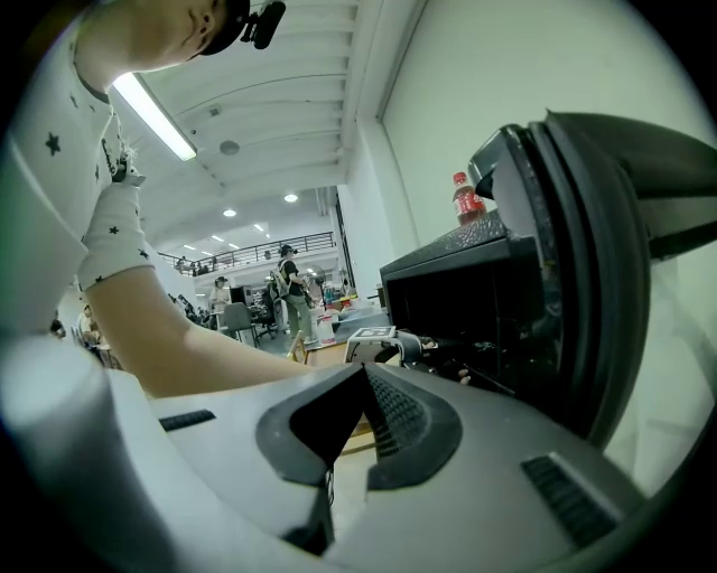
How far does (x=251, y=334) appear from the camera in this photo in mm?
2550

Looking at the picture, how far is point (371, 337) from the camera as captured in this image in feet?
0.73

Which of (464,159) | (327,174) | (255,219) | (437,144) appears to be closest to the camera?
(464,159)

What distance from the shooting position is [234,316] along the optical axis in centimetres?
225.3

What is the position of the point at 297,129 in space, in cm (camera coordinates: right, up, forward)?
(-75.8, 177.6, 151.8)

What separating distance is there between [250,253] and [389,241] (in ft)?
14.18

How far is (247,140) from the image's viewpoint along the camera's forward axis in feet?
4.66

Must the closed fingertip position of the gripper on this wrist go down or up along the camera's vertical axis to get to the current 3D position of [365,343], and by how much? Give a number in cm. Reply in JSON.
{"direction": "down", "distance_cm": 3.3}

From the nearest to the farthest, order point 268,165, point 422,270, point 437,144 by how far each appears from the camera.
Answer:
point 422,270
point 437,144
point 268,165

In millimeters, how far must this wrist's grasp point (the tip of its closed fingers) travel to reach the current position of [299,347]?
1017

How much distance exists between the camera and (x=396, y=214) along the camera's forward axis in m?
1.23

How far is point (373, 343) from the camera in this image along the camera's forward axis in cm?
22.3

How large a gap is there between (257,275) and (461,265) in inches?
190.62

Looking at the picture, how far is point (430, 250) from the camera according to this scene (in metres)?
0.19

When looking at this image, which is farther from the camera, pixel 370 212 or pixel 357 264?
pixel 357 264

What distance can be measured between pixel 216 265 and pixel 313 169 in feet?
12.76

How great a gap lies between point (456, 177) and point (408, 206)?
1.00 m

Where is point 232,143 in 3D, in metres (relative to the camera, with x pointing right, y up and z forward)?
(-1.229, 1.299, 1.100)

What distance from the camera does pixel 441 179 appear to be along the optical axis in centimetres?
83.3

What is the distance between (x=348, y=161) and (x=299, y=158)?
70.5cm

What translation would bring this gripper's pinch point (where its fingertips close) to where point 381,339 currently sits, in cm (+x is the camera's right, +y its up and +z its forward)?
(3.3, -2.6, 11.1)

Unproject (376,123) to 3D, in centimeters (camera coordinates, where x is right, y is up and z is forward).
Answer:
(14.5, 153.5, 129.9)

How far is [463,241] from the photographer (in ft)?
0.44

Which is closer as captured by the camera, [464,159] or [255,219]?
[464,159]

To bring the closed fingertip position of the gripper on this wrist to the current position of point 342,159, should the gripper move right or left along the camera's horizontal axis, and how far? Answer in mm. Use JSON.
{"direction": "left", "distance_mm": 276}

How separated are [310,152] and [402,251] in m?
2.00

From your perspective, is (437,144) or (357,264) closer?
(437,144)
